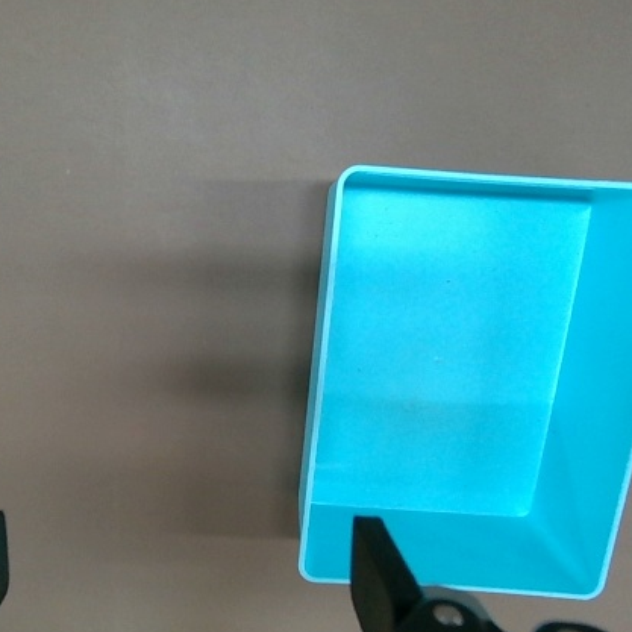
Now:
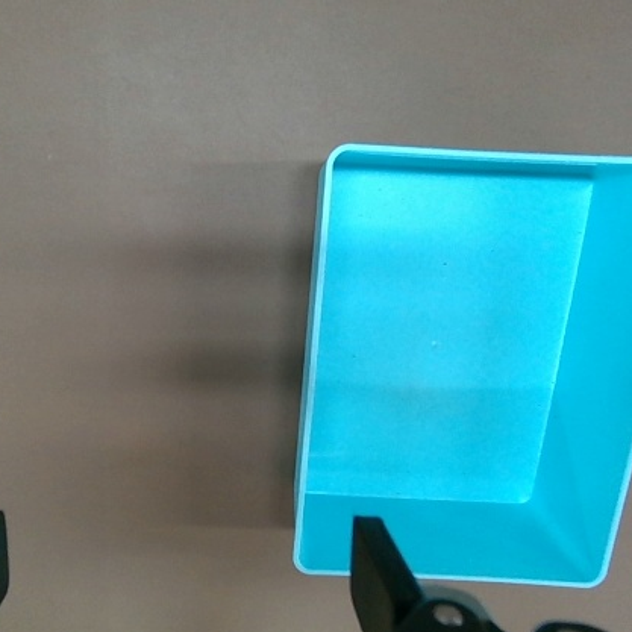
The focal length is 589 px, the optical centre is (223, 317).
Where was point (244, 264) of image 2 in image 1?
[254, 278]
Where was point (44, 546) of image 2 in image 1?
[51, 552]
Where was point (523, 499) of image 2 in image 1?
[522, 513]
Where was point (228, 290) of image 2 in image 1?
[237, 303]
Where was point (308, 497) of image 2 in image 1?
[313, 507]
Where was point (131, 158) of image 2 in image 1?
[146, 174]
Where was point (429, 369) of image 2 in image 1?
[432, 383]
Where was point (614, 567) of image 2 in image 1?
[612, 579]
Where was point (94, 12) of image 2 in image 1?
[115, 35]
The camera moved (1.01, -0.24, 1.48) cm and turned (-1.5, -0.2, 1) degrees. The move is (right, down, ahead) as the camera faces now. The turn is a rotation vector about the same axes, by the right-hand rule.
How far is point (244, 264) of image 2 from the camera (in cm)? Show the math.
Same point in image 1: (254, 278)
Lens distortion: small
With the camera's turn undone = (254, 278) rotated by (1.5, 0.2, -1) degrees = (255, 262)
Disparity in x = 255 − 244 = 11 px
Pixels from centre = 255 − 223 = 32 px
Depth = (focal length × move right − pixels from centre × move ahead) / disparity = (589 × 1.01 − 32 × 1.48) / 11 = (594.89 − 47.36) / 11 = 547.53 / 11 = 49.8 cm
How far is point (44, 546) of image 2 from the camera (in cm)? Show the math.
Same point in image 1: (51, 552)
Lens distortion: small
With the camera's turn undone = (51, 552) rotated by (1.5, 0.2, -1) degrees = (59, 537)
Disparity in x = 59 − 44 = 15 px
Pixels from centre = 59 − 223 = -164 px
Depth = (focal length × move right − pixels from centre × move ahead) / disparity = (589 × 1.01 − (-164) × 1.48) / 15 = (594.89 − (-242.72)) / 15 = 837.61 / 15 = 55.8 cm
